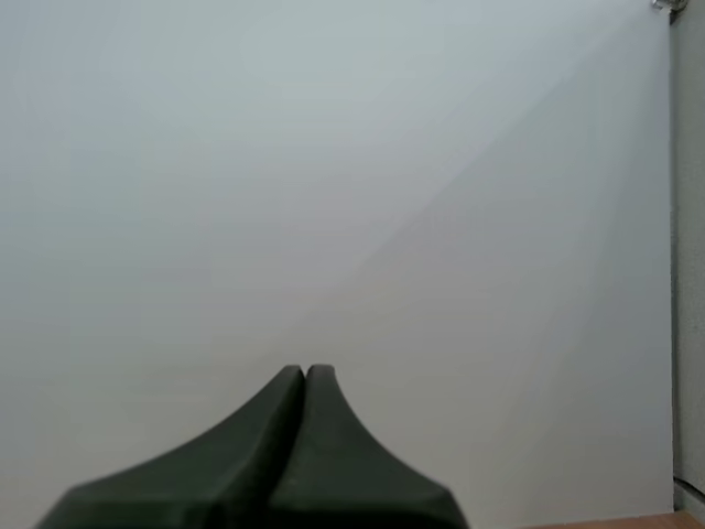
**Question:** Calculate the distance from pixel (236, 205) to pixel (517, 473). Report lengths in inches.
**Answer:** About 18.8 in.

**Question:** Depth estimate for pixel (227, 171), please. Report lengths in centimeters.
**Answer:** About 48.5 cm.

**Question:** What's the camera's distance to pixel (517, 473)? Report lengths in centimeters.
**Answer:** About 53.6 cm.

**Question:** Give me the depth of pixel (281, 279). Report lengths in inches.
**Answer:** About 19.6 in.

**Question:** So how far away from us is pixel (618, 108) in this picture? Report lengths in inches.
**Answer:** About 19.7 in.

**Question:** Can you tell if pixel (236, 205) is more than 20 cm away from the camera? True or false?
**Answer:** True.

